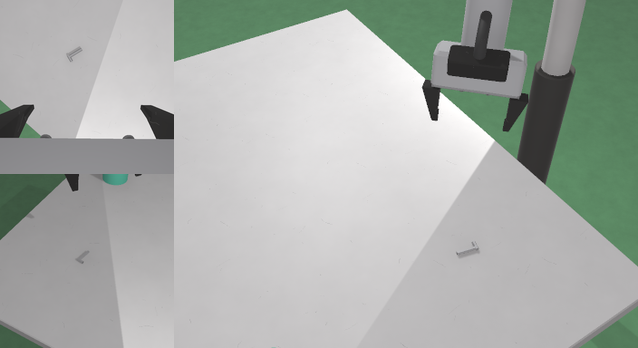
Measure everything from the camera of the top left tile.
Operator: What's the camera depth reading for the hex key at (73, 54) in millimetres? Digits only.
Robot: 313
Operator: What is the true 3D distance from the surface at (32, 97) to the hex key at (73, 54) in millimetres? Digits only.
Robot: 143
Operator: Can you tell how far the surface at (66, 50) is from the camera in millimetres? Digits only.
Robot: 316
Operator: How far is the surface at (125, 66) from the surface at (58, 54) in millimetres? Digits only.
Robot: 157
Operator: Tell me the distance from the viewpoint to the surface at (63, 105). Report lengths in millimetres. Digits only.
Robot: 340
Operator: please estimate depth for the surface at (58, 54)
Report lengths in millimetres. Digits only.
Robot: 317
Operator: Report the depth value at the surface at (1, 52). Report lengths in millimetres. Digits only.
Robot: 311
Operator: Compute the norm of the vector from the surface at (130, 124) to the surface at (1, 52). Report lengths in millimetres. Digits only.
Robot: 353
